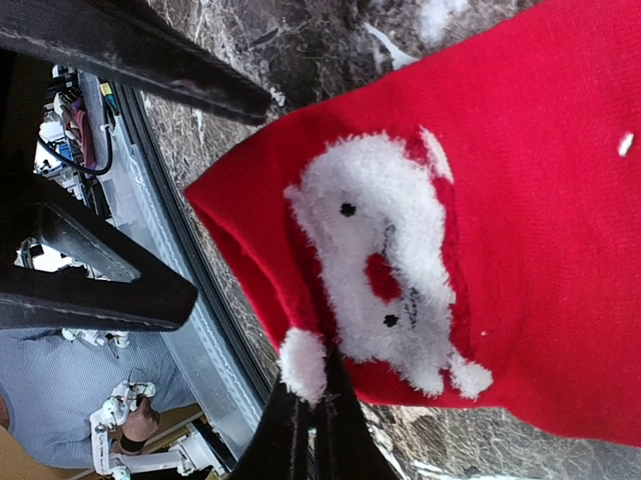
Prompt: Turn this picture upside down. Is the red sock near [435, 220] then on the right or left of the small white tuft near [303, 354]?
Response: Left

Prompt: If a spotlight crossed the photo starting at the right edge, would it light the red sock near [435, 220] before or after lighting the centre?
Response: Before

